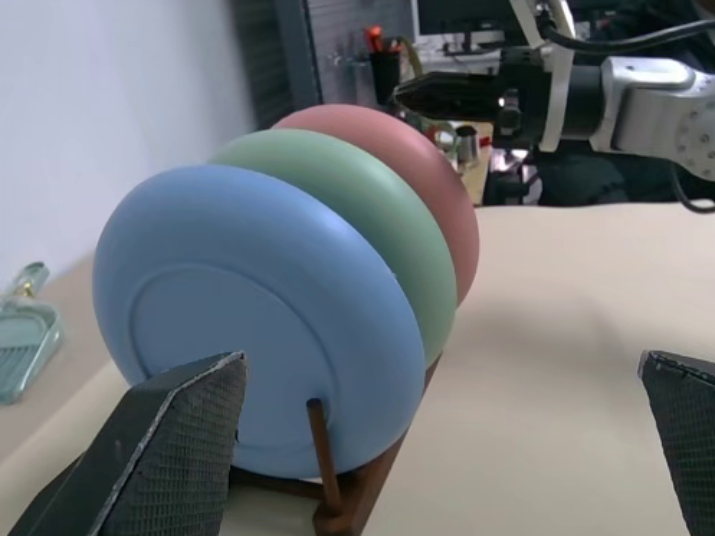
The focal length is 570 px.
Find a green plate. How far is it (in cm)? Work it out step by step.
Position in the image: (325, 167)
Edges: (265, 131), (454, 309)
Apparent size = √((454 − 265)² + (309 − 131)²) = 260 px
Real size ≈ 14.9 cm
Distance = focal length × real size / apparent size = 570 × 14.9 / 260 = 32.7 cm
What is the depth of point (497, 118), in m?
0.379
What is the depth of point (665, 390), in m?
0.095
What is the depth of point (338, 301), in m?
0.249
